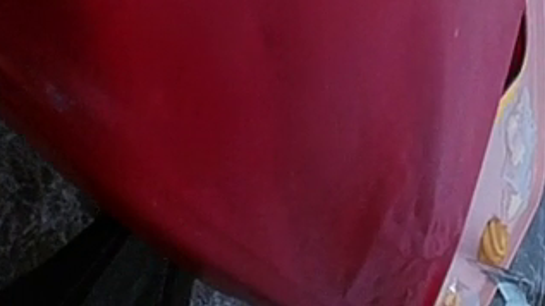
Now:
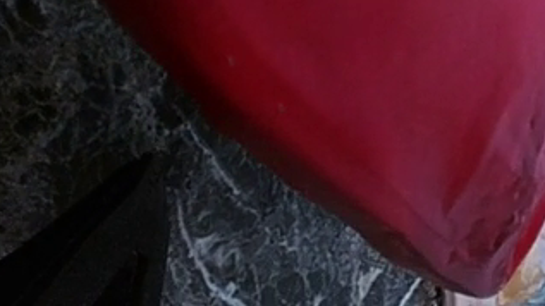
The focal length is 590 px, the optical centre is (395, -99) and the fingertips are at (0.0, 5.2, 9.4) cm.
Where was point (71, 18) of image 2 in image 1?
[1, 130]
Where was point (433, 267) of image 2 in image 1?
out of view
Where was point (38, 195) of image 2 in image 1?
out of view
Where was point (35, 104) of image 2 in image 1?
out of view
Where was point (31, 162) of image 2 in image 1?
out of view
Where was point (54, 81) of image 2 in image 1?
out of view
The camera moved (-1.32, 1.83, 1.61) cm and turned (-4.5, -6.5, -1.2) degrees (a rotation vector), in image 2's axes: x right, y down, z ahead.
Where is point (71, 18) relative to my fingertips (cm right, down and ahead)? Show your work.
Match in image 1: (1, 130)
Lens distortion: too large to triangulate
Depth ≈ 10.5 cm
Right of the camera ≈ -6.5 cm
Down from the camera ≈ 2.3 cm
From the fingertips = (right, down, depth) − fingertips = (-6.5, 2.3, 10.5) − (0.0, 5.2, 9.4) = (-6.5, -2.9, 1.1) cm
Would the fingertips close on that exact spot? no
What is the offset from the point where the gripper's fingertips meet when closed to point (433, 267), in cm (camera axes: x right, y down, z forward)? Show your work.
Match in image 1: out of view, so can't triangulate
Depth ≈ 11.3 cm
Right of the camera ≈ 0.9 cm
Down from the camera ≈ 8.1 cm
From the fingertips = (right, down, depth) − fingertips = (0.9, 8.1, 11.3) − (0.0, 5.2, 9.4) = (0.9, 2.9, 1.9) cm
Would the fingertips close on that exact spot? no
